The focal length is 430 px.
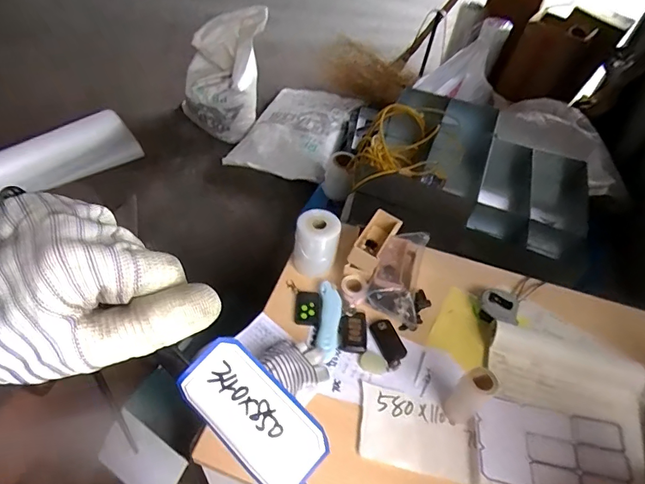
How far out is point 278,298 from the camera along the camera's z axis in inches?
28.24

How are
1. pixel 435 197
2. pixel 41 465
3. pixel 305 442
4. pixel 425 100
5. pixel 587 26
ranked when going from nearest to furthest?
pixel 305 442, pixel 41 465, pixel 435 197, pixel 425 100, pixel 587 26

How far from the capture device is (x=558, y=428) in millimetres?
627

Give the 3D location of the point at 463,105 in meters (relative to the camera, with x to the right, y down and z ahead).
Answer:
(0.503, -0.493, 1.602)

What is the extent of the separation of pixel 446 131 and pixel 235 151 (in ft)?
2.756

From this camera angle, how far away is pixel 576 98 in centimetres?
248.8

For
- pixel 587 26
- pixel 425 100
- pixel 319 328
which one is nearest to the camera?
pixel 319 328

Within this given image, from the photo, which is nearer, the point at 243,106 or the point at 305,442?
the point at 305,442

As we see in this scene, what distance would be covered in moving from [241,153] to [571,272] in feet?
4.169

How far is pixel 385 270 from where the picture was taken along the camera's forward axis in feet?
2.511

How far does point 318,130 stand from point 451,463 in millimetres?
1519

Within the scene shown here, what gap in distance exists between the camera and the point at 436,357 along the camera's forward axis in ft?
2.220

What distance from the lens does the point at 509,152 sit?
65.82 inches

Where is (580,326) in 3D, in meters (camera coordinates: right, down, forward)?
(0.421, 0.138, 0.744)

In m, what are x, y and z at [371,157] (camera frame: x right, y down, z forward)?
(0.147, -0.260, 1.349)

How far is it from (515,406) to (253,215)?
54.02 inches

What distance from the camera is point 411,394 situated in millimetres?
639

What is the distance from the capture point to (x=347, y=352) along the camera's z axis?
66.7 centimetres

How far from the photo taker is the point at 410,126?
1545 millimetres

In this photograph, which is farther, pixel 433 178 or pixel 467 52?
pixel 467 52

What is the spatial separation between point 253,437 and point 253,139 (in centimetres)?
176.0

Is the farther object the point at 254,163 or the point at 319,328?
the point at 254,163

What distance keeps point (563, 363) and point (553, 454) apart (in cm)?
14.1
